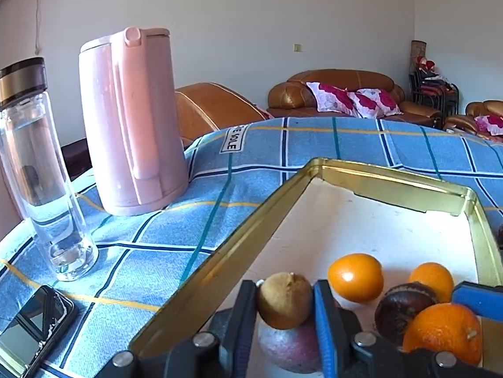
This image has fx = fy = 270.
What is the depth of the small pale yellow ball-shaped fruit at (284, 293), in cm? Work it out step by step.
True size ~ 2.5 cm
Endpoints: (284, 272), (284, 329)
Apparent size = 329 - 272 = 57 px
Depth = focal length * true size / apparent size = 270 * 2.5 / 57 = 11.8 cm
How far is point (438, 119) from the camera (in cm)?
292.0
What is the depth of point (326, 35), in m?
2.550
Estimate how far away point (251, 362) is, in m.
0.147
